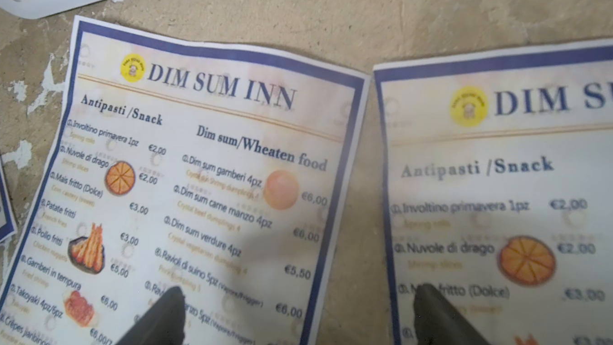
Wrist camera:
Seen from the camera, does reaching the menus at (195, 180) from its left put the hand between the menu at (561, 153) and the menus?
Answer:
no
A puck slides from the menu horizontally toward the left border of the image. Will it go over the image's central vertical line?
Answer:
yes
